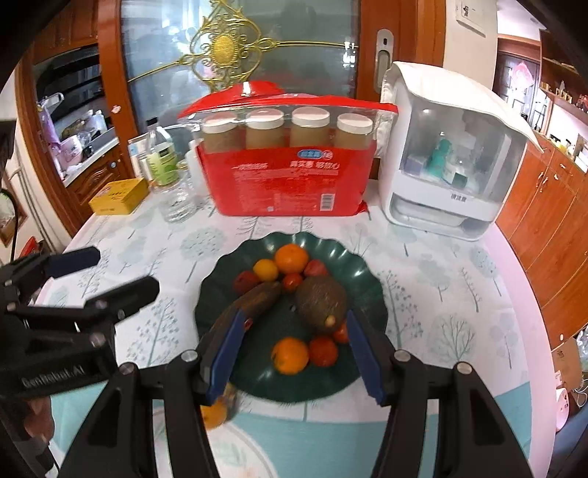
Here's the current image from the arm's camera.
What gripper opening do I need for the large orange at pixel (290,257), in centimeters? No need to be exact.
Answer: 5 cm
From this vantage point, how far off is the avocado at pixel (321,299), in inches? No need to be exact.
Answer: 9 in
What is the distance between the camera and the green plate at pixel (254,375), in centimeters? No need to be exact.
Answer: 22 cm
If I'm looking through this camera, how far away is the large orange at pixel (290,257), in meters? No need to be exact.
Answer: 0.30 m
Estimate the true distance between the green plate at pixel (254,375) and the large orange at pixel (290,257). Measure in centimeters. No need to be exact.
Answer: 16 cm
